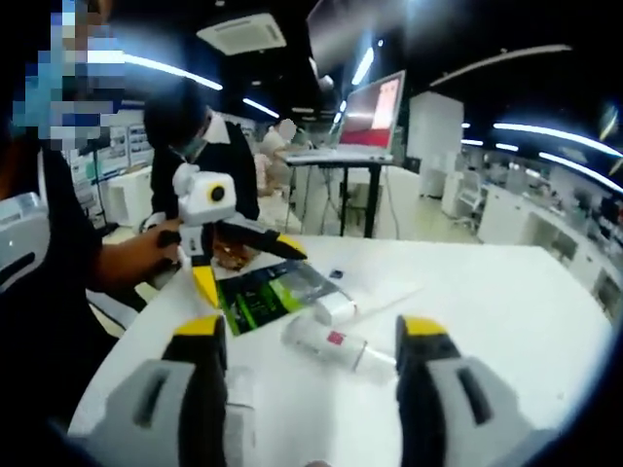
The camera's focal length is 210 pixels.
point (x=342, y=398) range from camera:
14.4 centimetres.
point (x=241, y=177) range from camera:
64.5 centimetres.
point (x=430, y=259) range from camera:
38.3 centimetres.
point (x=189, y=259) range from camera:
20.5 centimetres.
point (x=389, y=177) range from camera:
172.3 centimetres.
